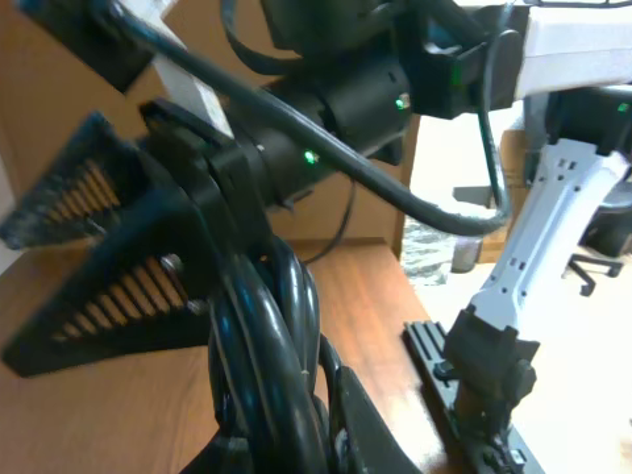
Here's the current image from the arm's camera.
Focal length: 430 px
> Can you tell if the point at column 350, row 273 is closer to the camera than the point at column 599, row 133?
No.
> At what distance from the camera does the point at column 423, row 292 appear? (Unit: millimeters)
2292
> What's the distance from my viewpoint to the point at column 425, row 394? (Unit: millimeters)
578
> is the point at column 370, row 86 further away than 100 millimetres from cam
Yes.
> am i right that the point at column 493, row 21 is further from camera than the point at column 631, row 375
No.
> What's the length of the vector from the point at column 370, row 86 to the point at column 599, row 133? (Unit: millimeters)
288
